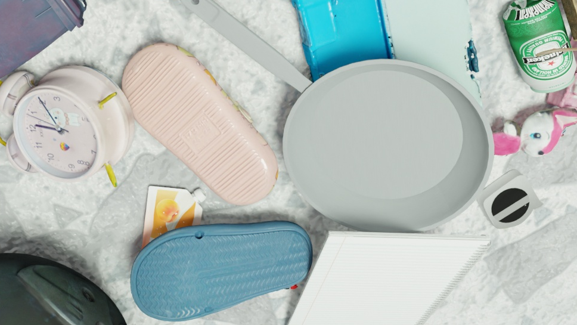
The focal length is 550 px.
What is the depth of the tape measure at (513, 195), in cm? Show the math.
Edge pixels: (485, 217), (530, 184)
Real span across the view ≈ 6.9 cm
Apparent span = sqrt((530 - 485)^2 + (217 - 184)^2) = 56 px
Distance = focal length * real span / apparent span = 550 * 6.9 / 56 = 67.8 cm
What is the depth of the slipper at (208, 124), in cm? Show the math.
Edge pixels: (133, 55), (270, 192)
Real span across the view ≈ 20.3 cm
Apparent span = sqrt((270 - 133)^2 + (192 - 55)^2) = 194 px
Distance = focal length * real span / apparent span = 550 * 20.3 / 194 = 57.6 cm
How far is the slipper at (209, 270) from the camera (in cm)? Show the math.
Edge pixels: (130, 286), (312, 244)
Real span across the view ≈ 21.5 cm
Apparent span = sqrt((312 - 130)^2 + (286 - 244)^2) = 187 px
Distance = focal length * real span / apparent span = 550 * 21.5 / 187 = 63.2 cm
